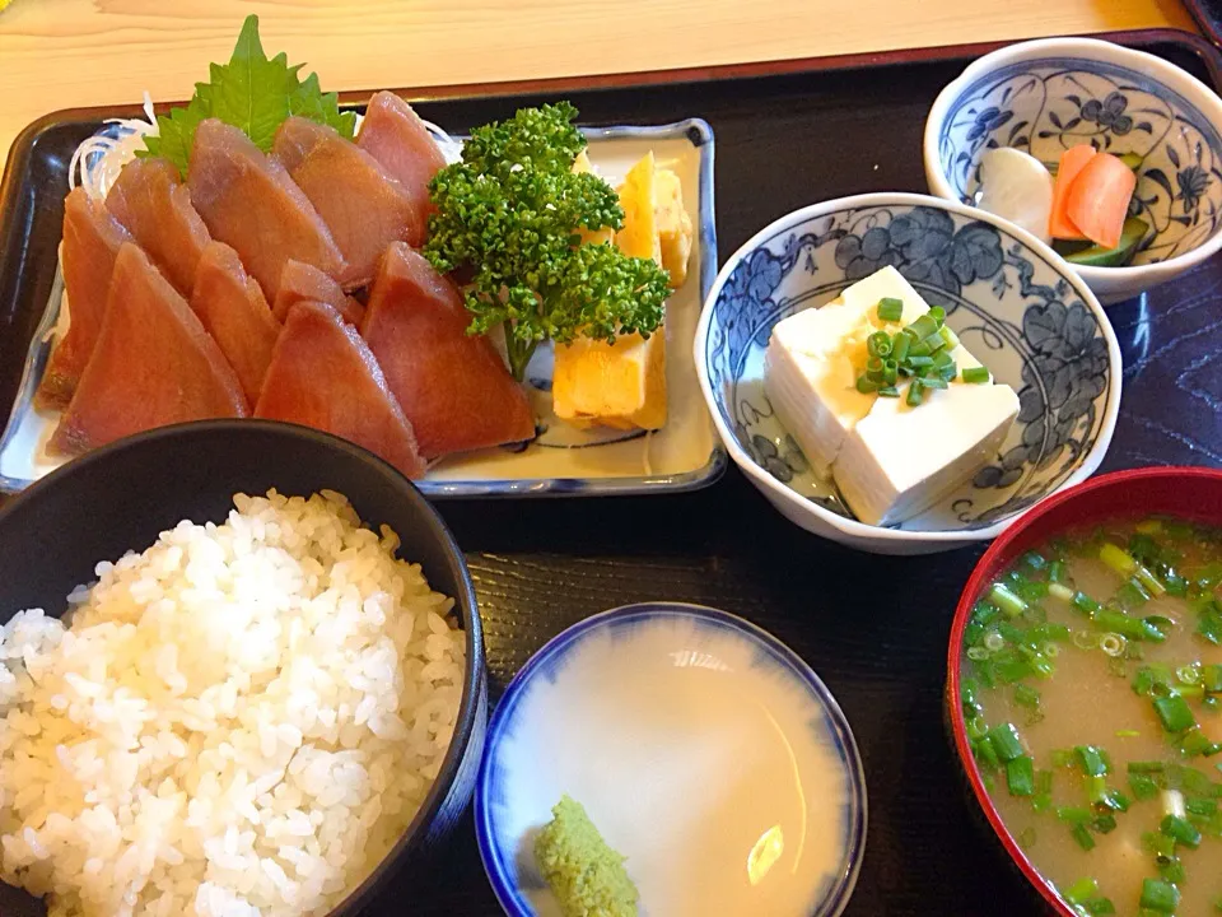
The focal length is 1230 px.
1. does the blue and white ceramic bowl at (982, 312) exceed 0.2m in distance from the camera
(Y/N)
Y
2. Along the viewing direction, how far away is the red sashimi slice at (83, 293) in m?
Looks like 0.384m.
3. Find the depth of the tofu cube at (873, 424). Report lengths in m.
0.336m or so.
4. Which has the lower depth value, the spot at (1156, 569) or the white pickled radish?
Should be the spot at (1156, 569).
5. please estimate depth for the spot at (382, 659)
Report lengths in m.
Around 0.301m.
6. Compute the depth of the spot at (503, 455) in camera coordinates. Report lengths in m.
0.384m, roughly.
